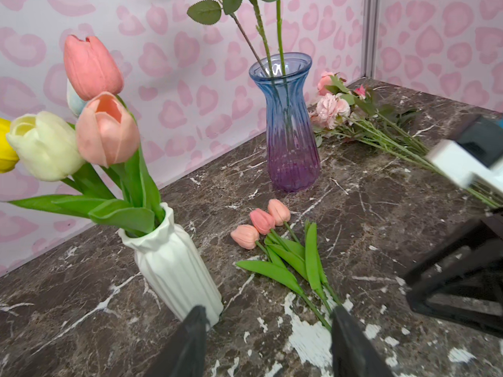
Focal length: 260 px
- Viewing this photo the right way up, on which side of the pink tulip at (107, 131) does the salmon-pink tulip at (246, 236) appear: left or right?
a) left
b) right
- b
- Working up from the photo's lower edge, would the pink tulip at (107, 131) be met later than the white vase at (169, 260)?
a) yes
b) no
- a
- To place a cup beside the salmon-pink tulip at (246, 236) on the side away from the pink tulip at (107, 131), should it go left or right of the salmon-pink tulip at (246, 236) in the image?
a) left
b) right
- b
